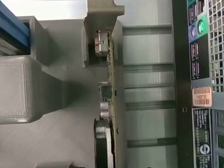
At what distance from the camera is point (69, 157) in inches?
9.11

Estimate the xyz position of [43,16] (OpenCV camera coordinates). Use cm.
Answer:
(-7.1, -7.0, 24.4)

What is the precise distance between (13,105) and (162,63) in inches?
7.22

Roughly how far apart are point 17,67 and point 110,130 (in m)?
0.09

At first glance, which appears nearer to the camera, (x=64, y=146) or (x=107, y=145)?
(x=107, y=145)

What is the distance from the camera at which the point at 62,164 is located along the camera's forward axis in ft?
0.76

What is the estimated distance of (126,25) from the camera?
247mm

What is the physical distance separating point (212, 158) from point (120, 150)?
0.302 ft

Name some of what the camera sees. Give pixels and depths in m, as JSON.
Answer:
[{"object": "gpu", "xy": [106, 153], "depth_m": 0.157}]

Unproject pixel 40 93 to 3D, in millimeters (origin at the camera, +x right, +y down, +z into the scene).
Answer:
(-33, 4, 105)

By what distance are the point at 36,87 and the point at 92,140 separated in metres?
0.15

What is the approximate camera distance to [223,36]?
0.17 metres

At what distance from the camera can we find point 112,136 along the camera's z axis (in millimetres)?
159

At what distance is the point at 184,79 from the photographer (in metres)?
0.23

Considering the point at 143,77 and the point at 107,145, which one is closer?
the point at 107,145

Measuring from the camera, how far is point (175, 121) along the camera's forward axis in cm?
24.4

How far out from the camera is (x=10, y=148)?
22.7cm

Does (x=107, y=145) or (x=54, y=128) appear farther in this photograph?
(x=54, y=128)
